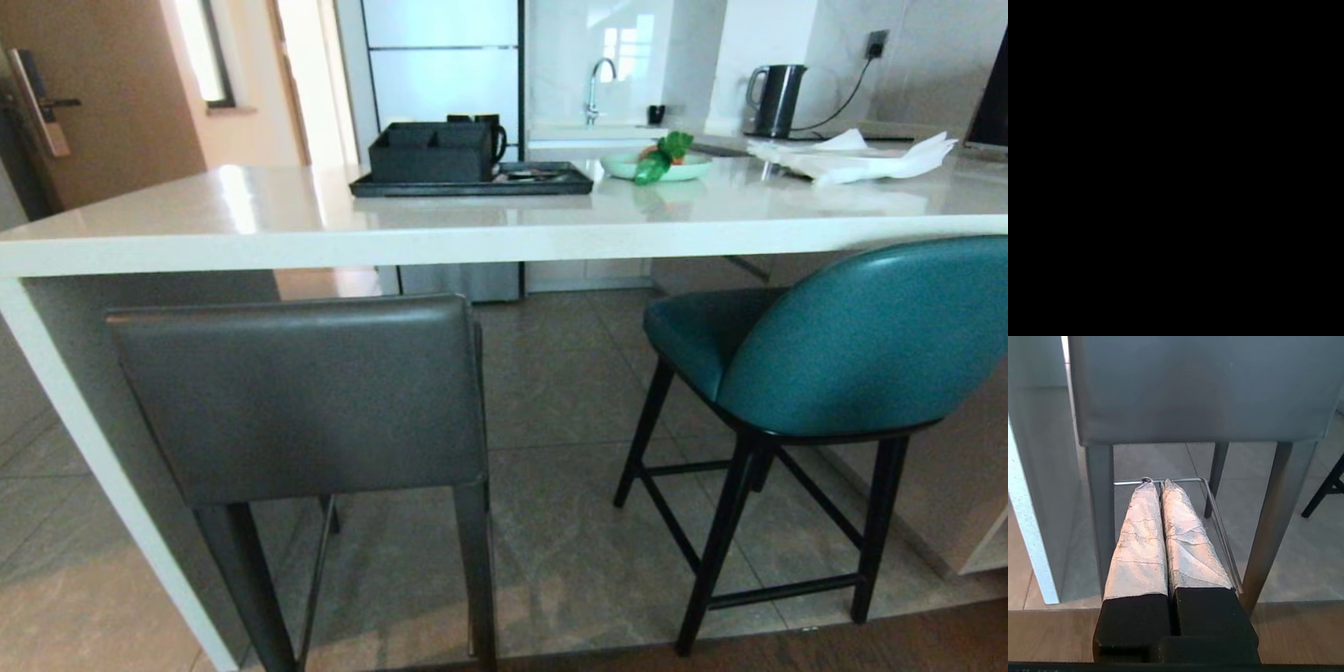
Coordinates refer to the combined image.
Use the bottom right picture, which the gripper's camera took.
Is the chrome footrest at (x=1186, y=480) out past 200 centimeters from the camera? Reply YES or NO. NO
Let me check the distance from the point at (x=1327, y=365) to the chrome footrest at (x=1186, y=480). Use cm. That's roughly 88.9 centimeters.
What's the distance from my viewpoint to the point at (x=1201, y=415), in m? 0.446 meters from the camera.
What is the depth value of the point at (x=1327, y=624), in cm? Close to 88.2 centimeters.
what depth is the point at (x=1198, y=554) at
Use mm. About 96 millimeters.
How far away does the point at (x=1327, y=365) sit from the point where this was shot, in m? I'd say 0.442 meters.
